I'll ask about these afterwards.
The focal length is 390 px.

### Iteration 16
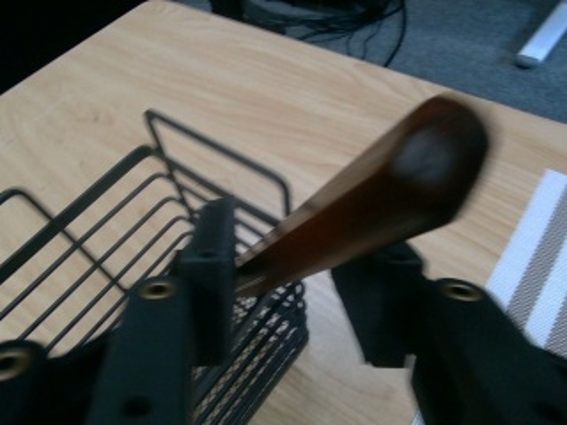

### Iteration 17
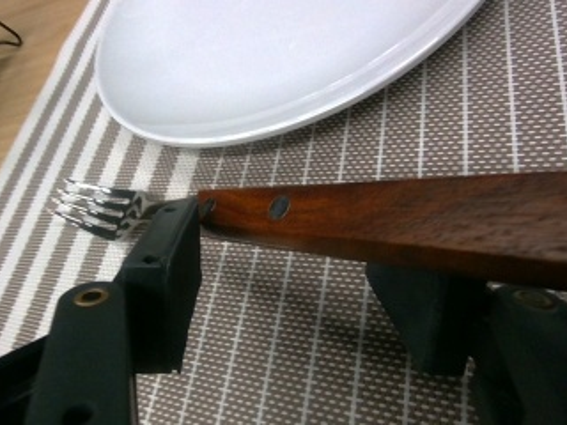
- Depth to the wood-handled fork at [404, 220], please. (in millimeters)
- 62mm
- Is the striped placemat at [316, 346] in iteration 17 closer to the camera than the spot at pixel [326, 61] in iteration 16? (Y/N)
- Y
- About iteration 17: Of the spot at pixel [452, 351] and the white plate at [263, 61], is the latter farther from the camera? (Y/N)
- Y
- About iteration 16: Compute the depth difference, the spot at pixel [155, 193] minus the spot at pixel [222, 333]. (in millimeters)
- 226mm
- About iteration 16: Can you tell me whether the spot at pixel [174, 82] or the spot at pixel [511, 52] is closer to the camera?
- The spot at pixel [174, 82]
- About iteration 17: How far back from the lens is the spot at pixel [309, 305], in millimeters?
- 119mm
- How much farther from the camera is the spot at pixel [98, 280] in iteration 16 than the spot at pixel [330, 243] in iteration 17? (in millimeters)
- 193mm
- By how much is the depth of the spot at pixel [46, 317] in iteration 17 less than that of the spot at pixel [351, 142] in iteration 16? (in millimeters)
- 165mm
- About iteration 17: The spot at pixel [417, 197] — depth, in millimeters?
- 62mm
